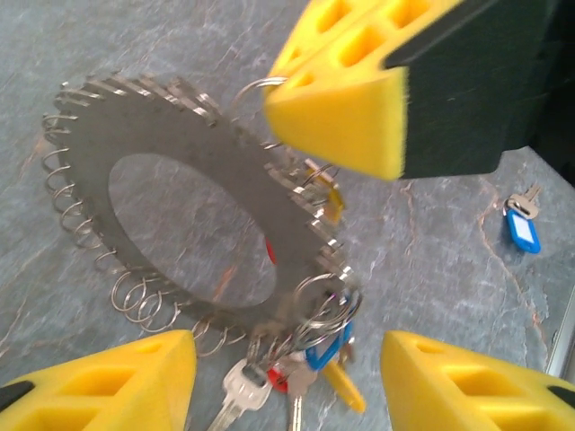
<question>What is the forward (approach-axis) distance from the jaw tips to the blue tag at 524,233? Measure in centimeters. No need to be exact. Answer in JSON.</question>
<answer>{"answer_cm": 17}</answer>
<question>Is the blue tag at 524,233 left or right of the robot hand? Answer in JSON.</question>
<answer>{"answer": "right"}</answer>
